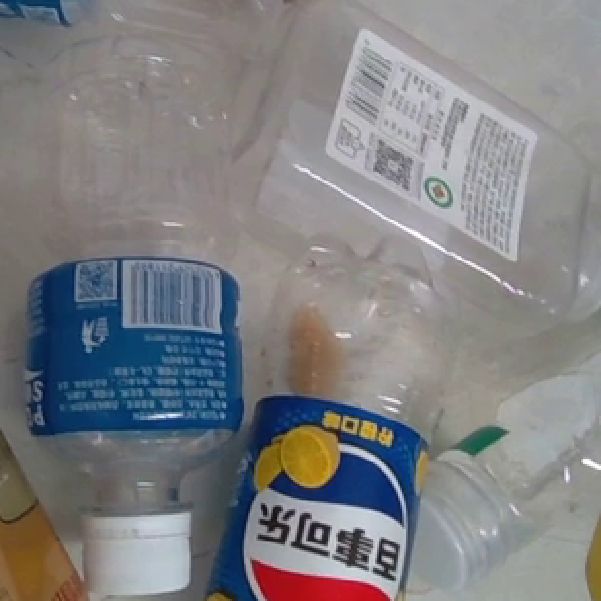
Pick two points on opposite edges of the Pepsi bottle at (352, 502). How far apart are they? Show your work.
True span ≈ 5.1 cm
Endpoints: (242, 473), (413, 519)
Apparent span = √((413 - 242)² + (519 - 473)²) = 177 px
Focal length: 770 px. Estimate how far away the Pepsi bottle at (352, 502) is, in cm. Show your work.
Distance from the camera = focal length · true span / apparent span = 770 · 5.1 / 177 = 22.2 cm
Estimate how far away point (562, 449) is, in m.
0.262
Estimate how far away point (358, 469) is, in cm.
21.8
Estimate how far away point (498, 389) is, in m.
0.320
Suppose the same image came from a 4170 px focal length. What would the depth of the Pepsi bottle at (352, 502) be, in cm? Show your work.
Distance from the camera = focal length · true span / apparent span = 4170 · 5.1 / 177 = 120.2 cm
